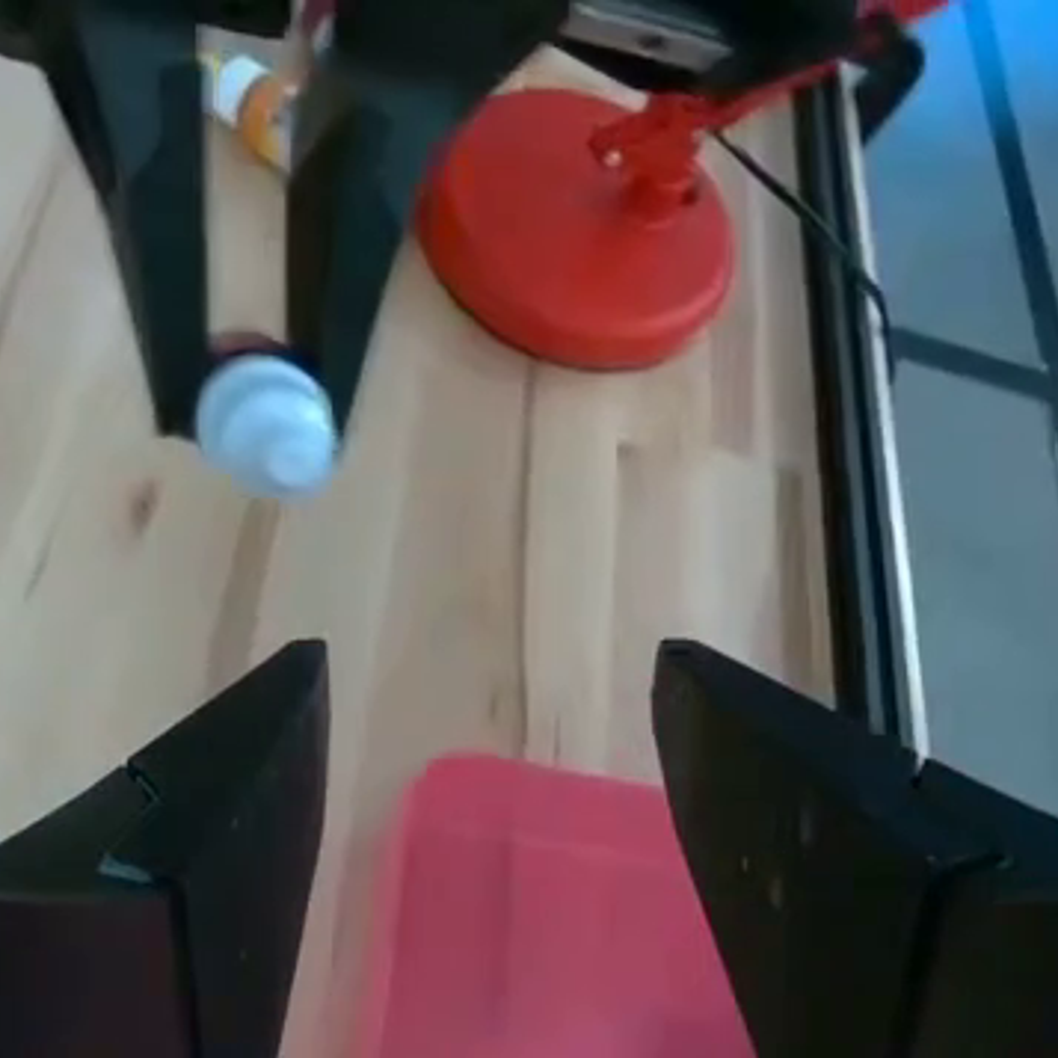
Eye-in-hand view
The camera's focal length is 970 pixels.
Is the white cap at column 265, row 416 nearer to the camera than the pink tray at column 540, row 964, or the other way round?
The white cap.
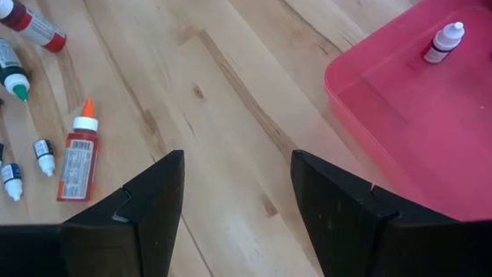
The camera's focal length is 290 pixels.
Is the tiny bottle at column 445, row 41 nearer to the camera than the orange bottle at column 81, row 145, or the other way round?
The tiny bottle.
